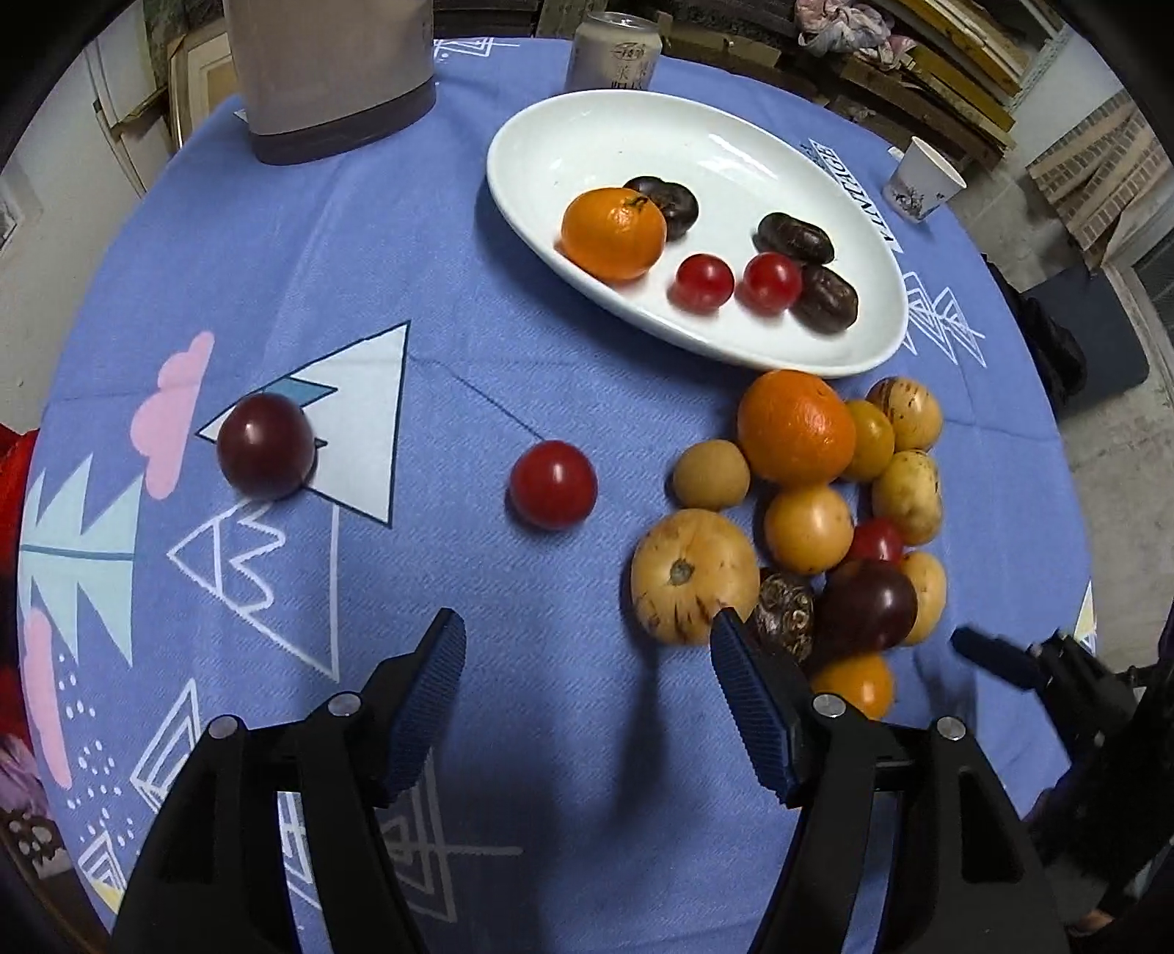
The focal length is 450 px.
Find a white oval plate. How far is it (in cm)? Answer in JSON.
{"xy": [735, 141], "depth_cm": 25.0}
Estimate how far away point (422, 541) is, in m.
0.16
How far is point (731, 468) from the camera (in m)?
0.16
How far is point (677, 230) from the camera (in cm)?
20.0
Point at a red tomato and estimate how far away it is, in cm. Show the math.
Location: (554, 484)
Edge pixels: (520, 520), (585, 455)
Size in the image = sqrt((585 - 520)^2 + (520 - 455)^2) = 92 px
True size ≈ 3.1 cm
Depth = focal length * true size / size in the image = 450 * 3.1 / 92 = 15.2 cm
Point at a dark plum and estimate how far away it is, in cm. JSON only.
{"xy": [264, 445], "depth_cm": 12.7}
